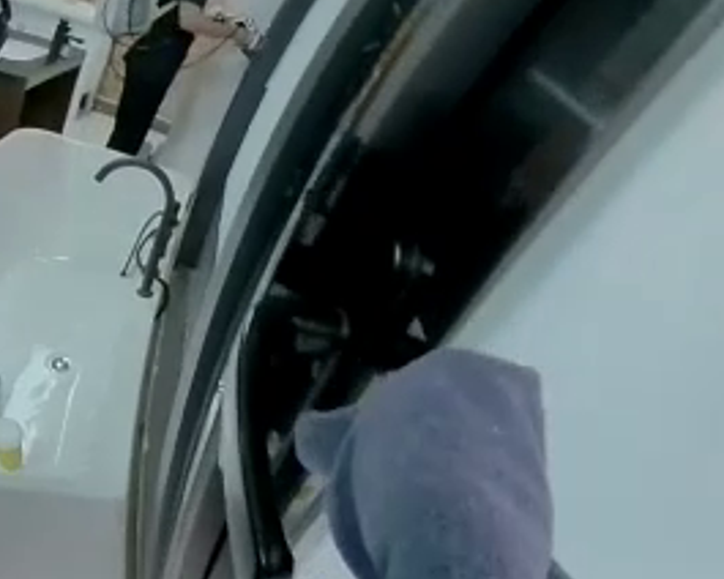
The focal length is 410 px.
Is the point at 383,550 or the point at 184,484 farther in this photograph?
the point at 184,484

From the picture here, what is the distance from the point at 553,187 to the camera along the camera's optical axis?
119 millimetres

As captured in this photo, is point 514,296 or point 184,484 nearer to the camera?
point 514,296

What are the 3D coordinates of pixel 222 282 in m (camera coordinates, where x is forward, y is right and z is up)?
(0.260, -0.085, 0.006)

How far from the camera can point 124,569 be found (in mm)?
752

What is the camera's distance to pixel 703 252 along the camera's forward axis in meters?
0.08

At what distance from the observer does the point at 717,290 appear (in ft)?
0.24

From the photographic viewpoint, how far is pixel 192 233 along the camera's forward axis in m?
1.96

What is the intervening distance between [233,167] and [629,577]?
182.7 cm

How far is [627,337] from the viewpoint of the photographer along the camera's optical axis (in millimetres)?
92

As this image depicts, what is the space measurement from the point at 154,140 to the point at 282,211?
3.38 metres

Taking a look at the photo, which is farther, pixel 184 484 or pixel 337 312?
pixel 184 484

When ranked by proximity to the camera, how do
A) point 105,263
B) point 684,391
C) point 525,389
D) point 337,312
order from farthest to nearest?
point 105,263, point 337,312, point 525,389, point 684,391

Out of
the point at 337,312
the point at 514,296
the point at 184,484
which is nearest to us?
the point at 514,296

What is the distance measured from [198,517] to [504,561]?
331 millimetres

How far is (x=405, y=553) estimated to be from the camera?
0.07 m

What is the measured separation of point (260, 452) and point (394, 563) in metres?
0.07

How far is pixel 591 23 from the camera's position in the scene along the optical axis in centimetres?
11.6

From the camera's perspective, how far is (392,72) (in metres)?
0.17

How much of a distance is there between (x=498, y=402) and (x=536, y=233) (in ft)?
0.19

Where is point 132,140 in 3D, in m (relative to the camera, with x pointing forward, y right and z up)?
(2.338, -1.304, 0.872)

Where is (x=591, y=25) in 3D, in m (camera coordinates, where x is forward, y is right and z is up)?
(0.116, 0.068, 0.091)

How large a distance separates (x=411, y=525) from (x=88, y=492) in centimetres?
78.7
